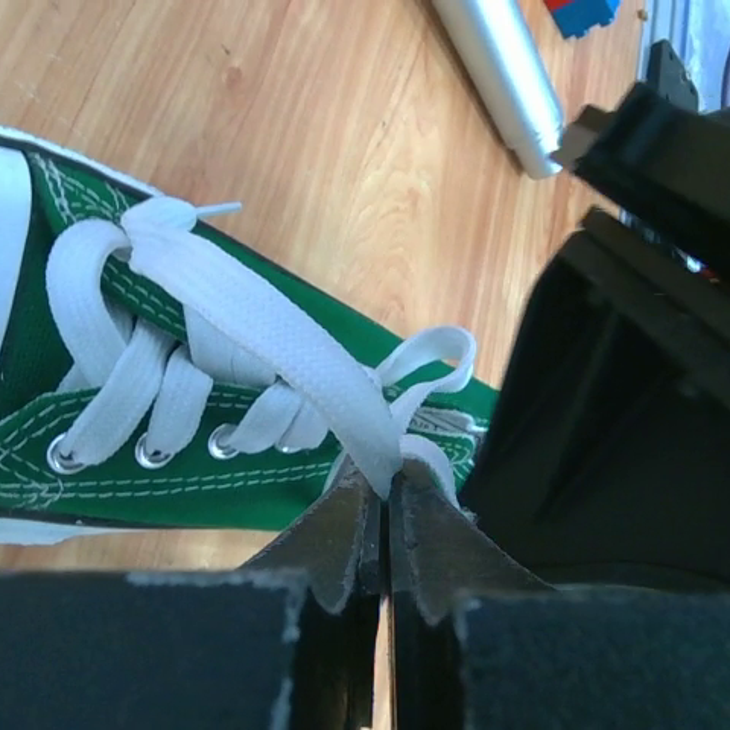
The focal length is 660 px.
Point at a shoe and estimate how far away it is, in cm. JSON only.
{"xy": [41, 371], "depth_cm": 13.1}
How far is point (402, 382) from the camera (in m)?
0.189
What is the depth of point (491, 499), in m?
0.137
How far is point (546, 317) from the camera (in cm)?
12.5
